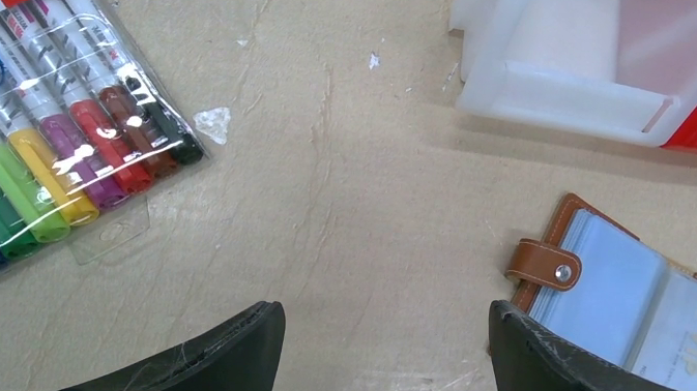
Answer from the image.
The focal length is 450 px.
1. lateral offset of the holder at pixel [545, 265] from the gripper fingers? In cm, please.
right: 7.9 centimetres
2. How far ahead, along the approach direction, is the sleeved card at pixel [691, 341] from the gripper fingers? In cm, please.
roughly 4.9 centimetres
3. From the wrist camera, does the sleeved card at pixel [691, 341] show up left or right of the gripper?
right
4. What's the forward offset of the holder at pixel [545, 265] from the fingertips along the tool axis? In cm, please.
roughly 6.4 centimetres
